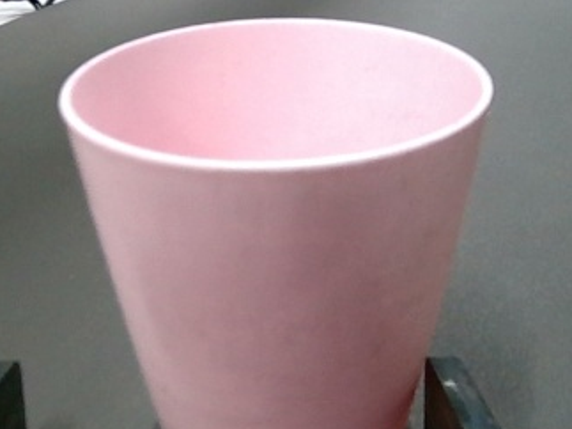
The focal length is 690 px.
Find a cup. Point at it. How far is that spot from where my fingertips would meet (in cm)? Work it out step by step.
Where the fingertips would meet: pixel (228, 405), depth ≈ 16.4 cm
Cup: pixel (275, 245), depth ≈ 9.8 cm
Forward = object depth - fingertip depth = 9.8 - 16.4 = -6.6 cm
Right of the fingertips ≈ 1.1 cm
Down from the fingertips ≈ -4.8 cm
Total distance = √(forward² + right² + down²) = √((-6.6)² + 1.1² + (-4.8)²) = 8.2 cm
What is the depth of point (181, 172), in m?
0.094
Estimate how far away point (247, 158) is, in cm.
16.0
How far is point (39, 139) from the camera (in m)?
0.304
